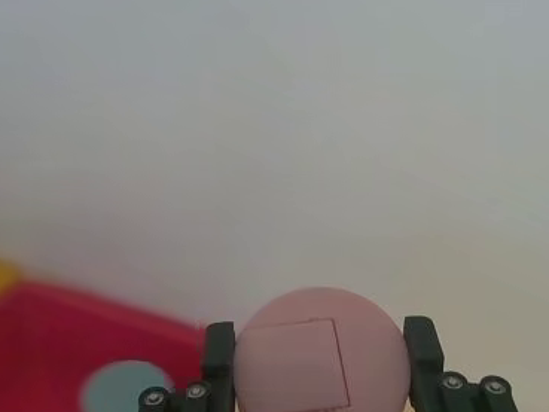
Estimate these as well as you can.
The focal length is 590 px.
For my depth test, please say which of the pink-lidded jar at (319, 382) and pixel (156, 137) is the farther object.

Pixel (156, 137) is farther.

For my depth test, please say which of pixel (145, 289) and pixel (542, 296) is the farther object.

Pixel (145, 289) is farther.

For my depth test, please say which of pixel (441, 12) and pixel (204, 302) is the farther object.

Pixel (204, 302) is farther.

